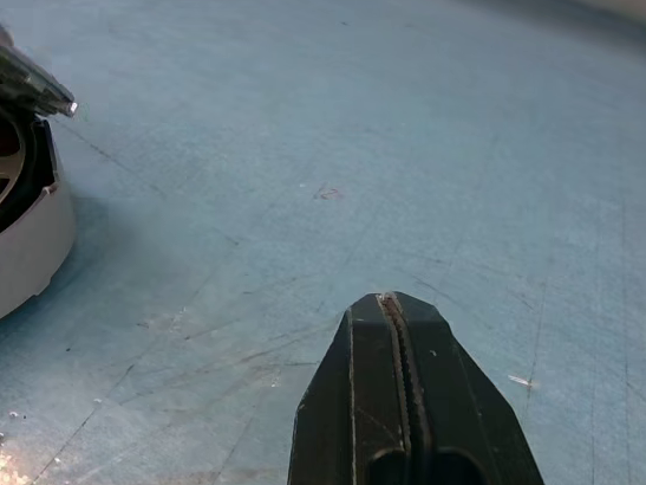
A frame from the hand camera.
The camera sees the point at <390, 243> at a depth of 0.193 m.
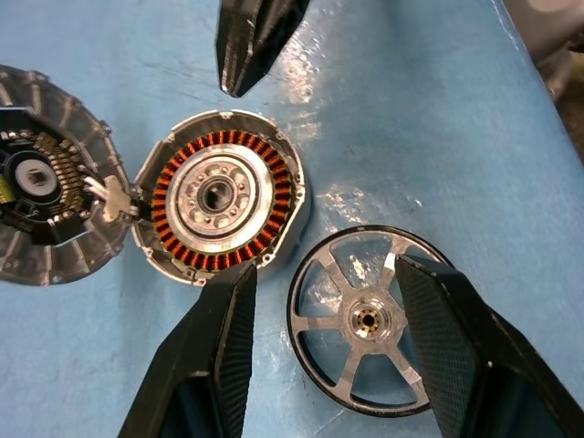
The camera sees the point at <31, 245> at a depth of 0.139 m.
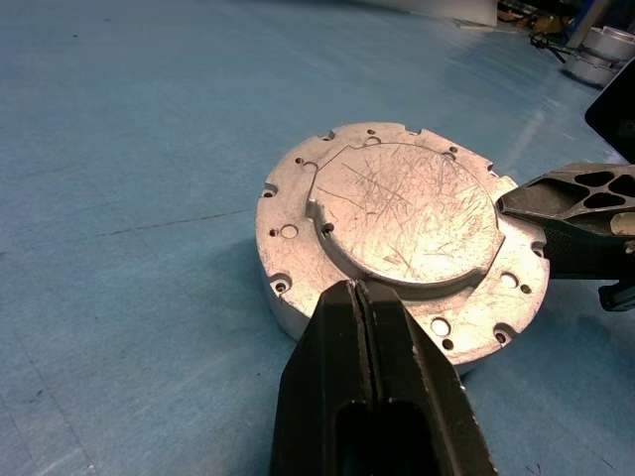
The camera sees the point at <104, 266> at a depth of 0.135 m.
